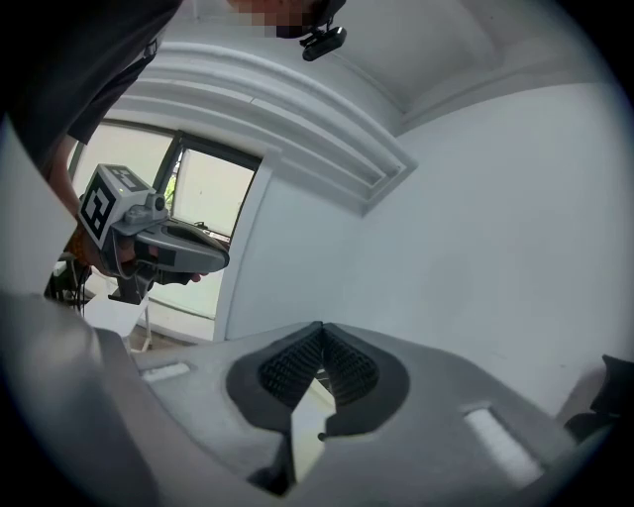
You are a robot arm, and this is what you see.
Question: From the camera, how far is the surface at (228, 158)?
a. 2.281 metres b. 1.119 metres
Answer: b

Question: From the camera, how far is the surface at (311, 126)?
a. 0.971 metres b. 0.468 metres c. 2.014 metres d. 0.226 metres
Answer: a

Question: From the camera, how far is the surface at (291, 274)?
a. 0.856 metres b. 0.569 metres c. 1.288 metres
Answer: c

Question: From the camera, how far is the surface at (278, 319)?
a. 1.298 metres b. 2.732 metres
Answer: a

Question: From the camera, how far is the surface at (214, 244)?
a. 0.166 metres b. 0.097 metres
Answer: a

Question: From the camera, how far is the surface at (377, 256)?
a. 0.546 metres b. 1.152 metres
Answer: b

